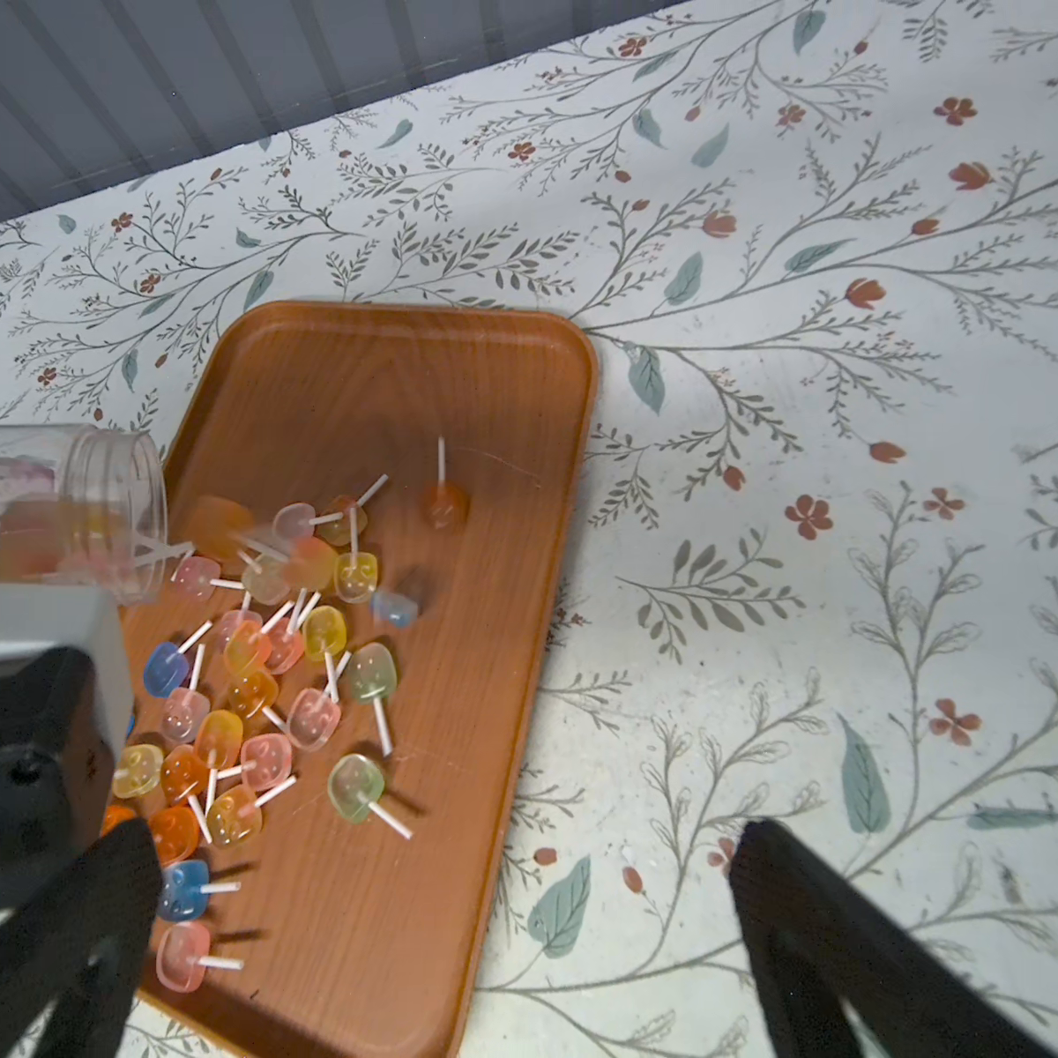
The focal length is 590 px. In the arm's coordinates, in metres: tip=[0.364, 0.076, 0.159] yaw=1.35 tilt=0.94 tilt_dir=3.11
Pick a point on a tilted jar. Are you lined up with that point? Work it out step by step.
Tilted jar: at (91, 498)
Spot straight below the gripper: (554, 843)
Gap right in the picture ≈ -0.107 m
Gap up in the picture ≈ 0.079 m
Picture right, in the arm's axes = (cos(yaw), sin(yaw)) = (cos(1.35), sin(1.35)) = (0.219, 0.976)
Picture up, in the arm's axes = (-sin(yaw), cos(yaw)) = (-0.976, 0.219)
Move = gap right × picture right + gap up × picture up = -0.107 × (0.219, 0.976) + 0.079 × (-0.976, 0.219) = (-0.101, -0.087) m
Target = tip + move = (0.364, 0.076) + (-0.101, -0.087) = (0.263, -0.011) m
Length of the move = √((-0.101)² + (-0.087)²) = 0.133 m
Lined up (within 0.02 m)? 0.133 ≥ 0.02, so no
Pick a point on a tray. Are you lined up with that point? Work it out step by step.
Tray: at (413, 386)
Spot straight below the gripper: (554, 843)
Gap right in the picture ≈ -0.059 m
Gap up in the picture ≈ 0.198 m
Picture right, in the arm's axes = (cos(yaw), sin(yaw)) = (cos(1.35), sin(1.35)) = (0.219, 0.976)
Picture up, in the arm's axes = (-sin(yaw), cos(yaw)) = (-0.976, 0.219)
Move = gap right × picture right + gap up × picture up = -0.059 × (0.219, 0.976) + 0.198 × (-0.976, 0.219) = (-0.206, -0.014) m
Target = tip + move = (0.364, 0.076) + (-0.206, -0.014) = (0.158, 0.062) m
Length of the move = √((-0.206)² + (-0.014)²) = 0.206 m
Lined up (within 0.02 m)? 0.206 ≥ 0.02, so no
